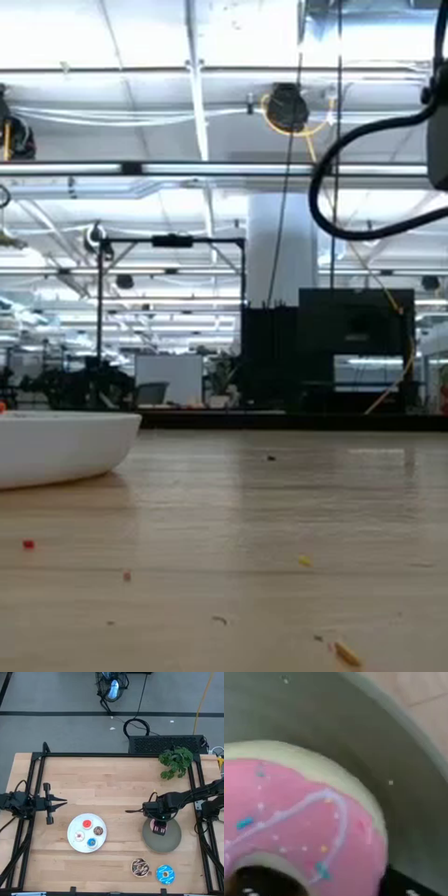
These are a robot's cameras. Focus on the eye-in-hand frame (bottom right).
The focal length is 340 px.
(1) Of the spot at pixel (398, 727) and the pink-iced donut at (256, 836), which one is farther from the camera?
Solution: The spot at pixel (398, 727).
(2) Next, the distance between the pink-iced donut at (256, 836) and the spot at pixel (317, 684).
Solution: 4.7 centimetres.
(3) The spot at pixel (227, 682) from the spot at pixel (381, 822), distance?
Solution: 5.9 centimetres.
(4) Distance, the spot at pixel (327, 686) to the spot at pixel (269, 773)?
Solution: 3.4 centimetres.
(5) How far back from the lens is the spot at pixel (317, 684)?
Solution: 10.0 centimetres.
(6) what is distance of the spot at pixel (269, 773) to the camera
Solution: 8.3 centimetres.
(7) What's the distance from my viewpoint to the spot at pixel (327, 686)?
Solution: 10.1 centimetres.
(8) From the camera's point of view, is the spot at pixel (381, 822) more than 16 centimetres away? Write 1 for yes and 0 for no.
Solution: 0
